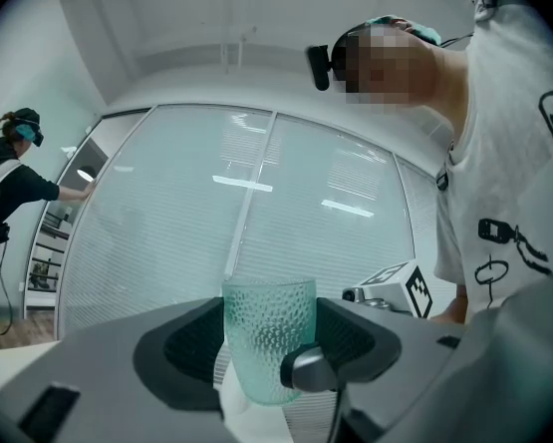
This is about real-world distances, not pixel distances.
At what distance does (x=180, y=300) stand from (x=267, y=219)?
54.9 cm

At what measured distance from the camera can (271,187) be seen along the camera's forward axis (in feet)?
2.642

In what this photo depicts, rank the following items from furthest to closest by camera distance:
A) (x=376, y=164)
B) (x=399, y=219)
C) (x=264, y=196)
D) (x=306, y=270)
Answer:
(x=376, y=164) > (x=399, y=219) > (x=264, y=196) > (x=306, y=270)

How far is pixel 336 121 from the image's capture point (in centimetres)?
114.3

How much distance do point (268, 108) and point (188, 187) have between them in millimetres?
888

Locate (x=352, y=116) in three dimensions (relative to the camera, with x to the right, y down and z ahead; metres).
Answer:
(0.742, -1.043, 1.240)

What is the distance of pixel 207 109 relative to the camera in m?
1.009

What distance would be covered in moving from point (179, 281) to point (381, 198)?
1279 millimetres

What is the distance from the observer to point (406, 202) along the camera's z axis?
96.2 centimetres

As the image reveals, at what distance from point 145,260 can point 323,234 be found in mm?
889

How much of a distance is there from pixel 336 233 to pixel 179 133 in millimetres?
1218

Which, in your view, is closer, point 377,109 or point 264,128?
point 264,128

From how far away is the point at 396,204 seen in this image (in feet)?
3.061

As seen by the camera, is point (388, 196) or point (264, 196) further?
point (388, 196)

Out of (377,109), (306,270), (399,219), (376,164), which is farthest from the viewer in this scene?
(377,109)

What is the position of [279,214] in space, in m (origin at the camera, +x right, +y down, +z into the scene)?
(0.015, -0.038, 0.753)

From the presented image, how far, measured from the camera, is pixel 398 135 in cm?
132.4

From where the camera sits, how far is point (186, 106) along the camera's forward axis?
1.007 m

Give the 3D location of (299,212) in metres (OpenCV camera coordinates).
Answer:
(0.119, -0.050, 0.776)

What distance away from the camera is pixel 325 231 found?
29.80 inches

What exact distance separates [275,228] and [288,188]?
9.89 inches

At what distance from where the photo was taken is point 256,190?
0.784 m

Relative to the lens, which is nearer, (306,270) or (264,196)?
(306,270)
